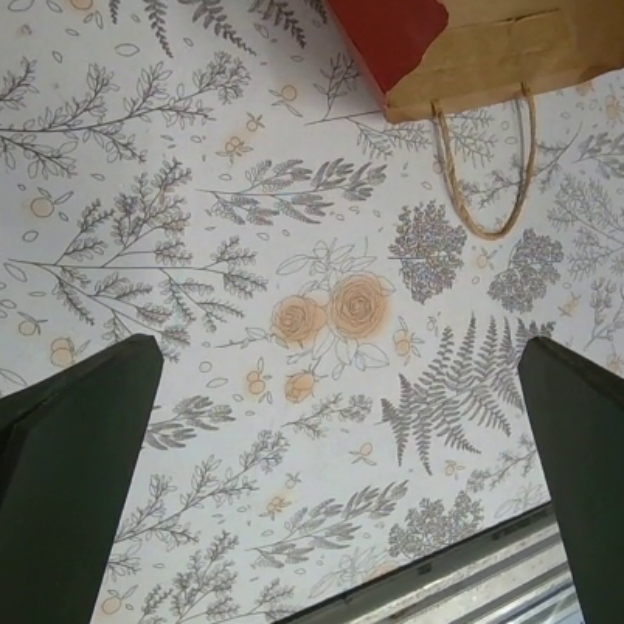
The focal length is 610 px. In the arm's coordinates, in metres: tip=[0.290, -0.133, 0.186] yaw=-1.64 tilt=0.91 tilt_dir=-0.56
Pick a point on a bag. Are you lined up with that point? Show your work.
Bag: pixel (461, 8)
Where the gripper would land if it went straight down: (159, 274)
Error right in the image ~ 0.184 m
Error up in the image ~ 0.155 m
Image right, in the arm's axes = (cos(yaw), sin(yaw)) = (cos(-1.64), sin(-1.64)) = (-0.069, -0.998)
Image up, in the arm's axes = (-sin(yaw), cos(yaw)) = (0.998, -0.069)
Move = error right * image right + error up * image up = 0.184 * (-0.069, -0.998) + 0.155 * (0.998, -0.069) = (0.142, -0.194) m
New position = tip + move = (0.290, -0.133) + (0.142, -0.194) = (0.432, -0.327) m
Distance to move = sqrt(0.142**2 + (-0.194)**2) = 0.240 m
Lined up (within 0.02 m)? 0.240 >= 0.02, so no
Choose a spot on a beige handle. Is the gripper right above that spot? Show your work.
Beige handle: pixel (458, 199)
Where the gripper would land if it went straight down: (159, 274)
Error right in the image ~ 0.184 m
Error up in the image ~ 0.039 m
Image right, in the arm's axes = (cos(yaw), sin(yaw)) = (cos(-1.64), sin(-1.64)) = (-0.069, -0.998)
Image up, in the arm's axes = (-sin(yaw), cos(yaw)) = (0.998, -0.069)
Move = error right * image right + error up * image up = 0.184 * (-0.069, -0.998) + 0.039 * (0.998, -0.069) = (0.026, -0.186) m
New position = tip + move = (0.290, -0.133) + (0.026, -0.186) = (0.316, -0.319) m
Distance to move = sqrt(0.026**2 + (-0.186)**2) = 0.188 m
Lined up (within 0.02 m)? 0.188 >= 0.02, so no
